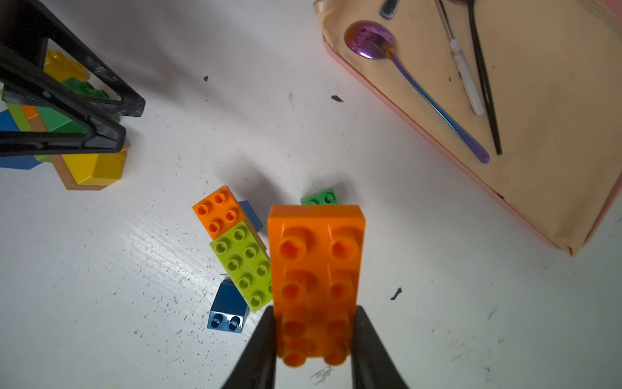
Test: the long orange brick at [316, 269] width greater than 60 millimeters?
nope

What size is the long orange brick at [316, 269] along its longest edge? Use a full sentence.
In real life, the long orange brick at [316, 269] is about 57 millimeters long.

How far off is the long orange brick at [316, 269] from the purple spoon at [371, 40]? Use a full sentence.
The long orange brick at [316, 269] lies at a distance from the purple spoon at [371, 40] of about 240 millimeters.

